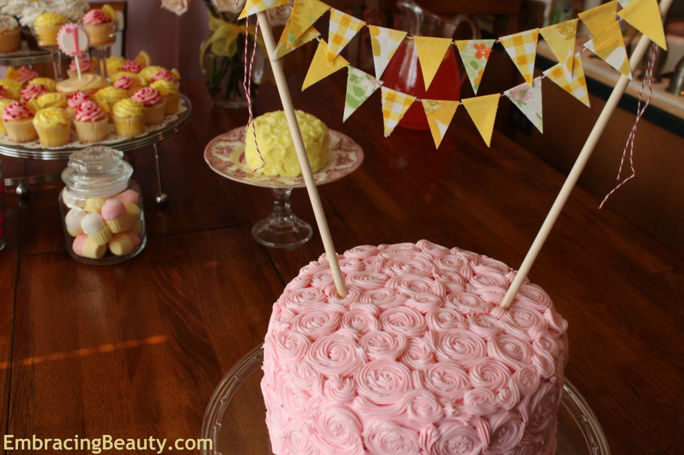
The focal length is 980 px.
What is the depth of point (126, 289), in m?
1.03
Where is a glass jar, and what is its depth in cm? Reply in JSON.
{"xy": [102, 207], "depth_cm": 105.5}
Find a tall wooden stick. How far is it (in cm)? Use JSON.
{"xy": [302, 154], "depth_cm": 78.6}
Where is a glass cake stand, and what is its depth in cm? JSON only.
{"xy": [280, 187], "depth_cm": 105.8}
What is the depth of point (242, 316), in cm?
99.5
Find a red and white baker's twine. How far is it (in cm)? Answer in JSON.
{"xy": [634, 128], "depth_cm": 74.3}
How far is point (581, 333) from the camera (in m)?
0.98
